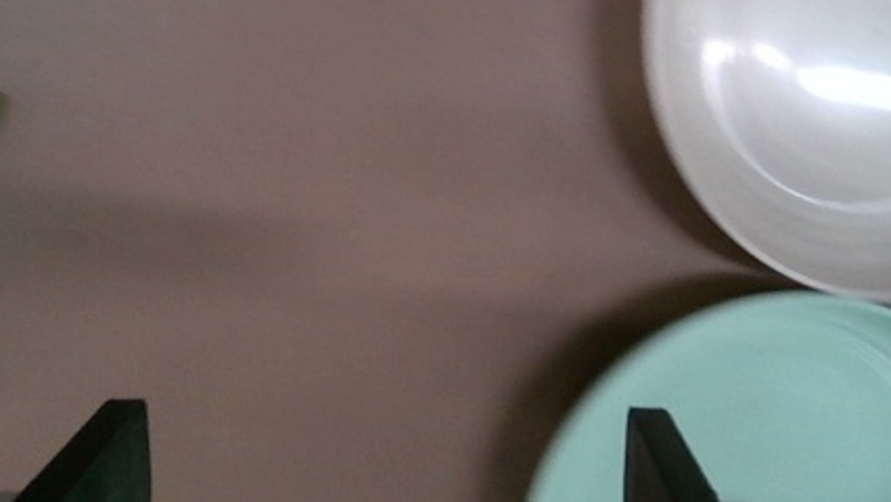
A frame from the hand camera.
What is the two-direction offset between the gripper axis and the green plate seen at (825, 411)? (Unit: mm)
Right by 166 millimetres, then down by 62 millimetres.
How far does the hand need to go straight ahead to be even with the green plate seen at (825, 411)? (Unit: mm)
About 157 millimetres.
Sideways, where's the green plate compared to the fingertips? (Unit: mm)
Right by 166 millimetres.
